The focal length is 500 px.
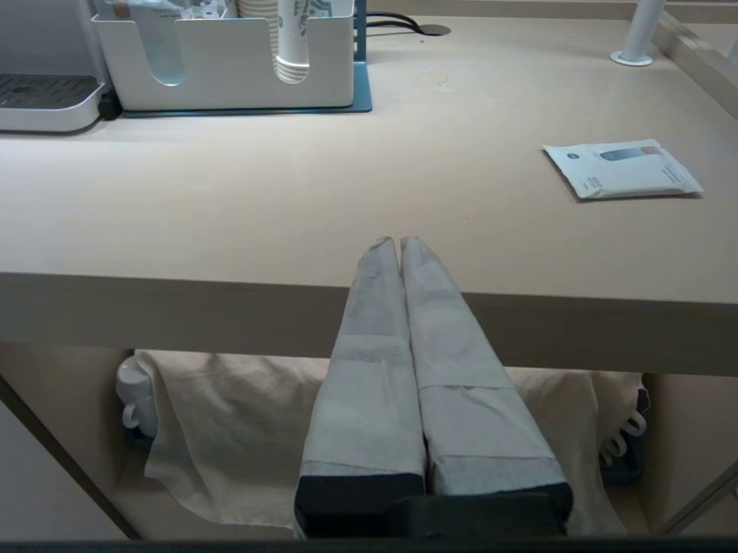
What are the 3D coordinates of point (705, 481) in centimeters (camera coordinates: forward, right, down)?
(62.3, 41.6, 25.5)

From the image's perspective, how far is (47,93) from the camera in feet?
1.862

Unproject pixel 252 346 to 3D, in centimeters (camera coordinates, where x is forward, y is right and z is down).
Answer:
(44.2, -10.5, 6.2)

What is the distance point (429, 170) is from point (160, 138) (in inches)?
11.75

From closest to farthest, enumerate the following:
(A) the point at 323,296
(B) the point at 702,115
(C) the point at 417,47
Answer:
(A) the point at 323,296
(B) the point at 702,115
(C) the point at 417,47

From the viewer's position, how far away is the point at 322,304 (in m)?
0.396

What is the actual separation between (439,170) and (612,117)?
24.8 cm

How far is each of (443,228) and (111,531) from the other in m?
0.742

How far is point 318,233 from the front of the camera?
0.432 meters

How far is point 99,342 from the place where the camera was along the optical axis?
45.6 cm

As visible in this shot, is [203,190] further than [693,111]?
No

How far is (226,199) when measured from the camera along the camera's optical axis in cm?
46.6

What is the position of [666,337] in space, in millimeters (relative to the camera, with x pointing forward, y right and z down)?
(412, 242, 50)

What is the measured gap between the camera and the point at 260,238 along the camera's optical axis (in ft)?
1.395

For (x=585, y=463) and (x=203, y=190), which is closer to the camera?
(x=203, y=190)

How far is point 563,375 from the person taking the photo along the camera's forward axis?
669mm

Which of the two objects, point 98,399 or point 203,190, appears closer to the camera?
point 203,190

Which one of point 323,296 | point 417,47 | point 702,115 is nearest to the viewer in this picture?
point 323,296

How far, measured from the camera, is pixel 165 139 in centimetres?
54.7

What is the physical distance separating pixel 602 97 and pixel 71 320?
65.4cm

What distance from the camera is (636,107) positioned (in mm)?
621

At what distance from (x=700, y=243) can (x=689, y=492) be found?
40.3 centimetres

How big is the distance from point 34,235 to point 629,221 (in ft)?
1.724
